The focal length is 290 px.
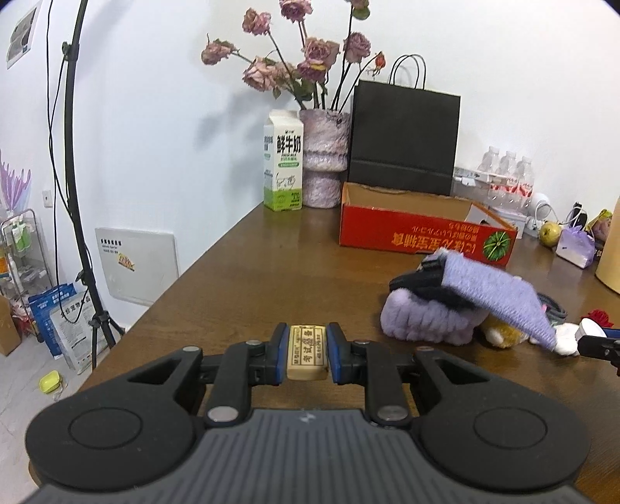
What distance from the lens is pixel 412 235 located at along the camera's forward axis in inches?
17.85

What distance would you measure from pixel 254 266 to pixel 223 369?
0.324m

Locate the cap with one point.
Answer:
(591, 330)

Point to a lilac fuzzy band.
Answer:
(426,322)

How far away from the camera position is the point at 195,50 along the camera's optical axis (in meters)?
0.663

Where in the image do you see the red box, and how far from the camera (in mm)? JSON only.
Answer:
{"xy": [422, 229], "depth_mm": 446}

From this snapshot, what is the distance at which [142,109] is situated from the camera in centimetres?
75.2

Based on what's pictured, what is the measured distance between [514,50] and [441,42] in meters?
0.250

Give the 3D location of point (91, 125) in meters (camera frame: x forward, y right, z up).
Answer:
(0.787, -0.830, 0.509)

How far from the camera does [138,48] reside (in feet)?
2.169

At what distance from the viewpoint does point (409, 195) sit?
25.29 inches

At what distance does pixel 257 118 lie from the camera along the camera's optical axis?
0.737 m

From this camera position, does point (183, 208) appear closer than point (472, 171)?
No

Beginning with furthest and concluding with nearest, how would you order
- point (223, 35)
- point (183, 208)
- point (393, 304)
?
point (183, 208)
point (223, 35)
point (393, 304)

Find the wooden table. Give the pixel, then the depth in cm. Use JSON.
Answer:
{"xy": [252, 279], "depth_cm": 36.5}

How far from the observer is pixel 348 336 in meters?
0.272

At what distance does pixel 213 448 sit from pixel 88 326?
1408 mm

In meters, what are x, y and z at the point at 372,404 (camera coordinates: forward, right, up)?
(0.063, 0.016, -0.036)

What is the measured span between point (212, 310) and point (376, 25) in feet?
2.632

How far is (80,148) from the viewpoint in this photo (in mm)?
829

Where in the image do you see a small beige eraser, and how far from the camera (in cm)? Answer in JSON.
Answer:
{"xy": [307, 352], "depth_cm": 12.3}

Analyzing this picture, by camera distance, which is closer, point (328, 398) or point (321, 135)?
point (328, 398)
